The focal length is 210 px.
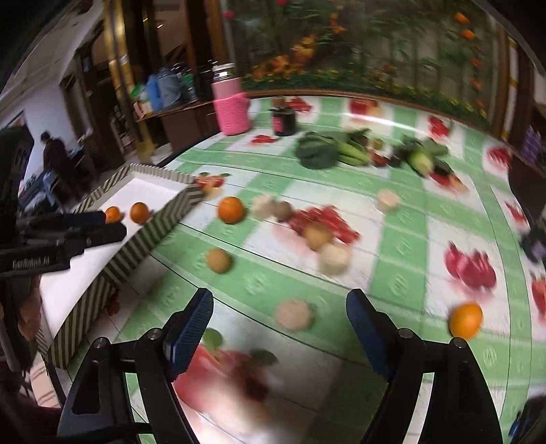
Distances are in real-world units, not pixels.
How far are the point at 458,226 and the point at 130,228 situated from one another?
0.470 metres

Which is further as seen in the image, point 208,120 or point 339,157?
point 208,120

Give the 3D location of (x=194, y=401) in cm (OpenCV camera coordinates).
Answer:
(-6.6, 12.9, 11.5)

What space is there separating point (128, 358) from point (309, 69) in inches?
55.85

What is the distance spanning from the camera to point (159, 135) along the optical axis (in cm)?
173.4

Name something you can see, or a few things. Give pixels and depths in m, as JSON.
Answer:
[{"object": "pink wrapped bottle", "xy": [232, 109], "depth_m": 0.427}, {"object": "green checked tablecloth", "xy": [403, 246], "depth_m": 0.199}, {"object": "dark jar", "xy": [283, 120], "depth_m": 0.408}, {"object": "orange", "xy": [231, 209], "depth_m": 0.236}, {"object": "pale round fruit", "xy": [294, 314], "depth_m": 0.147}]

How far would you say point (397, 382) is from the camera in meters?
0.046

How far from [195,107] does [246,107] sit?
3.509 feet

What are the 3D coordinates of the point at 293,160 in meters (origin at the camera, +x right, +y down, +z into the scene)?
(0.025, -0.129, 0.347)

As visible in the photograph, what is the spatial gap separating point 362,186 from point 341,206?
5.9 centimetres

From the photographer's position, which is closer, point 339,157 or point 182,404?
point 182,404

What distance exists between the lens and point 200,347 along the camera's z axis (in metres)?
0.147

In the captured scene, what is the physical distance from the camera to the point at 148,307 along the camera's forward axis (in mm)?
175

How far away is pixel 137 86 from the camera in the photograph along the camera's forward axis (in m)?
1.204

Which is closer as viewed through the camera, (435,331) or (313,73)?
(435,331)

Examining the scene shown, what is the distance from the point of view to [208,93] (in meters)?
1.188

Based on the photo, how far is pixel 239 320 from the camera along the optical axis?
16.5 cm

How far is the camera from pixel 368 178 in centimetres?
29.2
